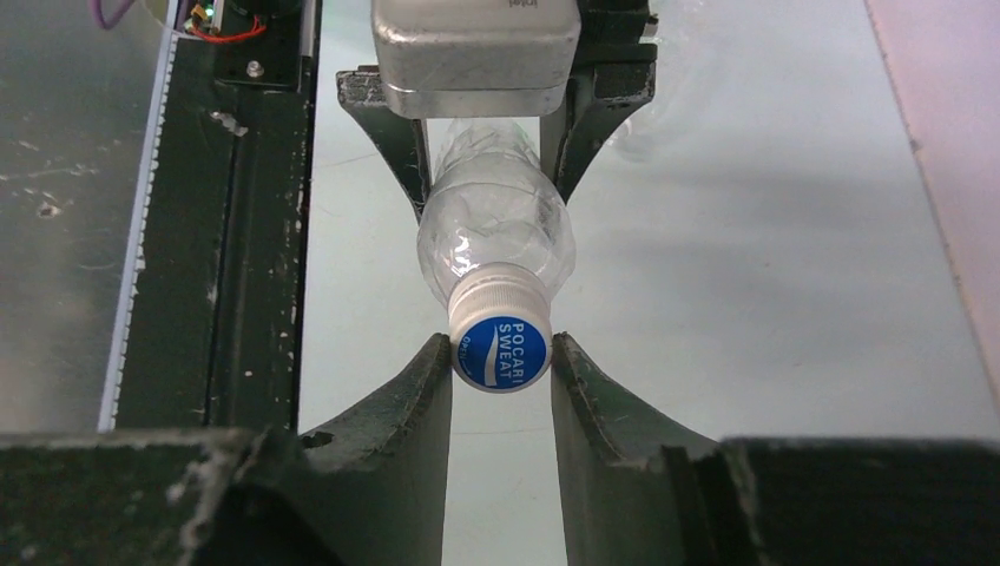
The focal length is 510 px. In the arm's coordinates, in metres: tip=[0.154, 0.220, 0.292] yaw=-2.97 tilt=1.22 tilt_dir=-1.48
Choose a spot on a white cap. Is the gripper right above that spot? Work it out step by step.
White cap: at (498, 305)
Spot straight below the gripper: (501, 344)
Offset right in the image ≈ -0.004 m
Offset up in the image ≈ 0.007 m
Image right, in the arm's axes = (cos(yaw), sin(yaw)) = (cos(-2.97), sin(-2.97)) = (-0.985, -0.171)
Image up, in the arm's axes = (-sin(yaw), cos(yaw)) = (0.171, -0.985)
Move = offset right * image right + offset up * image up = -0.004 * (-0.985, -0.171) + 0.007 * (0.171, -0.985) = (0.005, -0.006) m
New position = tip + move = (0.154, 0.220) + (0.005, -0.006) = (0.159, 0.214) m
Distance to move = sqrt(0.005^2 + (-0.006)^2) = 0.008 m
Lined up (within 0.02 m)? 0.008 < 0.02, so yes
